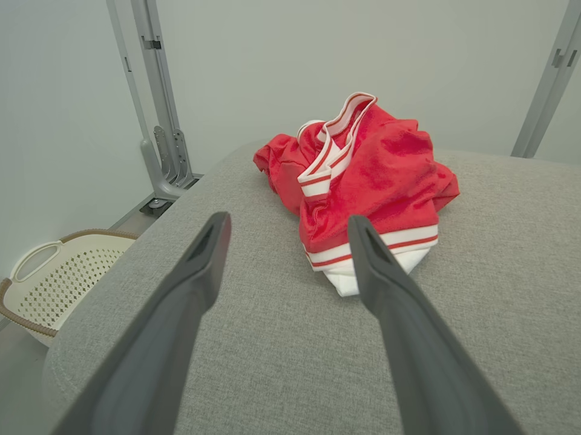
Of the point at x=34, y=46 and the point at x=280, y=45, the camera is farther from the point at x=280, y=45.
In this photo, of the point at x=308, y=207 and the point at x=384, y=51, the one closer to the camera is the point at x=308, y=207.
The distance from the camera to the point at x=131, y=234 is 24.4 inches.
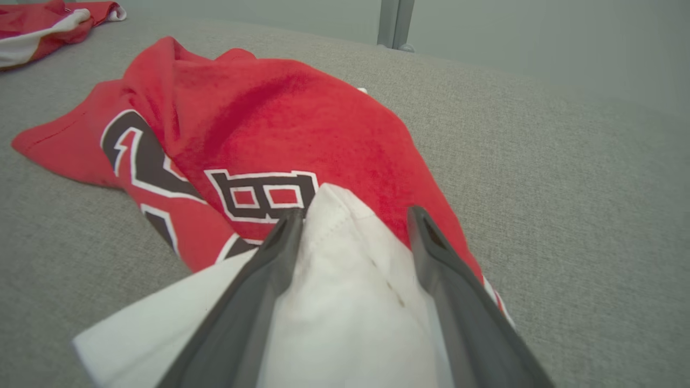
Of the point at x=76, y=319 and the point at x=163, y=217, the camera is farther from the point at x=76, y=319.
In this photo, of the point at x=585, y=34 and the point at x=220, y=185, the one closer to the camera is the point at x=220, y=185.
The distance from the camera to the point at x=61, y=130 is 7.3 inches.
